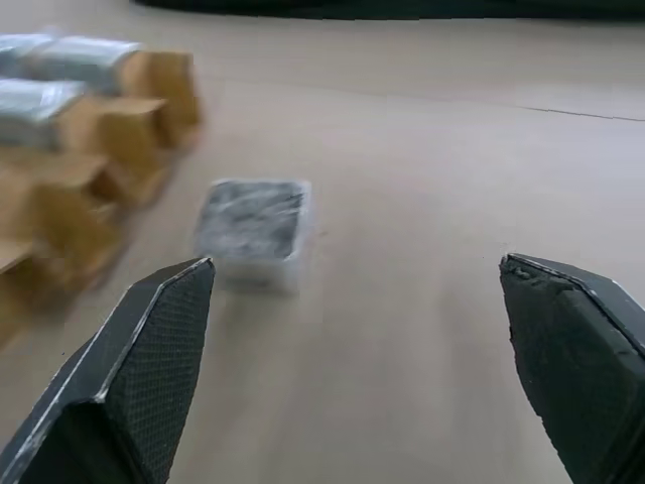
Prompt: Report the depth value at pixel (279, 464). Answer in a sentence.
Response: The range from the camera to pixel (279, 464) is 10.6 centimeters.

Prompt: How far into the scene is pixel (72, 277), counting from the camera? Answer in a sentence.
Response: The depth of pixel (72, 277) is 14.5 centimeters.

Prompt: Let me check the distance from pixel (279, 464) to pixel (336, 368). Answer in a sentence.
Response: The estimated distance from pixel (336, 368) to pixel (279, 464) is 3.5 centimeters.

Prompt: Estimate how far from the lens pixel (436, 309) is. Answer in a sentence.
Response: From the viewpoint of this photo, pixel (436, 309) is 14.2 centimeters away.

